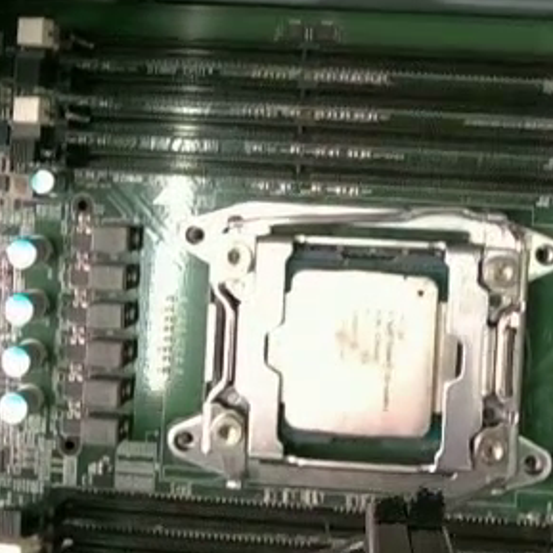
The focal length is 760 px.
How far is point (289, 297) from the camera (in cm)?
19.8
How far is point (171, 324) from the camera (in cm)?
20.6
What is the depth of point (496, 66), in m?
0.201
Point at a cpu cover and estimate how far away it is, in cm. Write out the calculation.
Pixel: (504, 356)
Endpoints: (207, 341), (520, 361)
Span in the image = √((520 − 207)² + (361 − 341)²) = 314 px
Actual span ≈ 8.2 cm
Distance from the camera = focal length × actual span ÷ span in the image = 760 × 8.2 ÷ 314 = 19.8 cm
